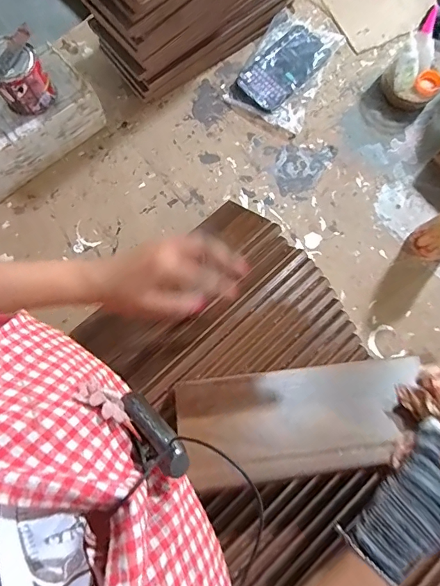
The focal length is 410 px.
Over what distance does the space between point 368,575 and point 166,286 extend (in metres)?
0.305

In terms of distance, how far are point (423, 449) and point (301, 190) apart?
0.404 m

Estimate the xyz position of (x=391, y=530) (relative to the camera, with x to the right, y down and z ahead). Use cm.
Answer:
(14.1, 19.4, 36.4)

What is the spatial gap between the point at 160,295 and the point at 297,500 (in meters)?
0.269

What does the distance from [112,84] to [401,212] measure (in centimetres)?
52.1

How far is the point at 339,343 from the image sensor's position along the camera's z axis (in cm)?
50.4

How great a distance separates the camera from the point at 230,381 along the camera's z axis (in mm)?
466

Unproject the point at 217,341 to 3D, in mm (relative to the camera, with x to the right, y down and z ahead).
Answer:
(-4, 55, 488)

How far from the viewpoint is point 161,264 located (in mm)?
410

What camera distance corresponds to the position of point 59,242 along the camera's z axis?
599mm

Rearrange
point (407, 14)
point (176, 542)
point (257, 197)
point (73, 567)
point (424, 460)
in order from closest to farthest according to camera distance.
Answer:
1. point (73, 567)
2. point (176, 542)
3. point (424, 460)
4. point (257, 197)
5. point (407, 14)

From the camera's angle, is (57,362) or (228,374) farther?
(228,374)

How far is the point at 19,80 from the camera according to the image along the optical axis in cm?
45.6

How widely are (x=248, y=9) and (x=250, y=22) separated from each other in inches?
1.02

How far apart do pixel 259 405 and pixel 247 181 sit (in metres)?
0.354

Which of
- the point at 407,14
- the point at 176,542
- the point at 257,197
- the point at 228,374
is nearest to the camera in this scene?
the point at 176,542

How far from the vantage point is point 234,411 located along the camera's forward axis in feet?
1.446

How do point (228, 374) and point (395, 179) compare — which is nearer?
point (228, 374)

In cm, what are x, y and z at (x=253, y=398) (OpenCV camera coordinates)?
(3.6, 11.1, 45.1)

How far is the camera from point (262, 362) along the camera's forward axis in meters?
0.488

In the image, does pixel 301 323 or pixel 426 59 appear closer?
pixel 301 323

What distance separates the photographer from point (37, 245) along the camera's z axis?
595 millimetres

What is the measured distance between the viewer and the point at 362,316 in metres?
0.619
